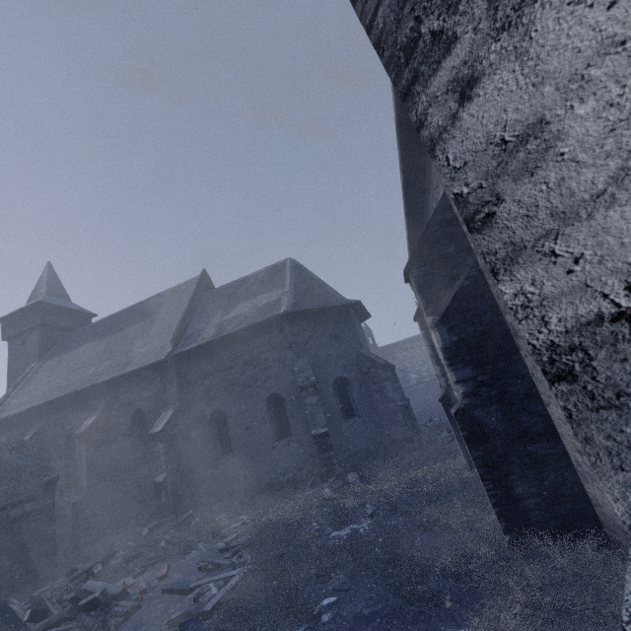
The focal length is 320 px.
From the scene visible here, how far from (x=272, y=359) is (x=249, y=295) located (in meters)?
4.61

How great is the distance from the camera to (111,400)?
15766 mm

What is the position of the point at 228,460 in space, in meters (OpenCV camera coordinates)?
(-3.78, 6.29, 13.66)

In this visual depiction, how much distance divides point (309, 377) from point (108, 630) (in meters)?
8.30

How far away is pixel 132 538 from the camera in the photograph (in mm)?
11594

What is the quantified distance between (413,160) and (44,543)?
49.5 feet

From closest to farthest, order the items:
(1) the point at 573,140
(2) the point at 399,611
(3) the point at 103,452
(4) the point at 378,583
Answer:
1. (1) the point at 573,140
2. (2) the point at 399,611
3. (4) the point at 378,583
4. (3) the point at 103,452

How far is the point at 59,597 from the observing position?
7020 millimetres

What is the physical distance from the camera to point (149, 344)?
55.1 ft

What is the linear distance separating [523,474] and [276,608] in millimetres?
4271

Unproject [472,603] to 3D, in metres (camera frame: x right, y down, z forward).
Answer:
(2.08, 3.82, 4.18)

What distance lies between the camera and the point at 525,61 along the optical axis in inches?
31.0

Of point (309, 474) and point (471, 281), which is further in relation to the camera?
point (309, 474)

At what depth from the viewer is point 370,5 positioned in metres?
1.28

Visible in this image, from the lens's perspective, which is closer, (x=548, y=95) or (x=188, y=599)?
(x=548, y=95)

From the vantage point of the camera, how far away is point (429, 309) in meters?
5.41

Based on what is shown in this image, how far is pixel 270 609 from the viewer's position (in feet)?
16.0

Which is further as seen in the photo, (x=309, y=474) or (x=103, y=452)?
(x=103, y=452)

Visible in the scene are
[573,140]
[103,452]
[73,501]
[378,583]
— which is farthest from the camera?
[103,452]

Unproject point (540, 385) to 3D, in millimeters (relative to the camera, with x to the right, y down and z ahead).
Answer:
(3252, 1018, 4555)

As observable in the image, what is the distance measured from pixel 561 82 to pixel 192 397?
16057mm

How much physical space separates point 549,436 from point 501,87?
17.3ft

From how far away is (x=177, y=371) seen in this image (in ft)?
49.8
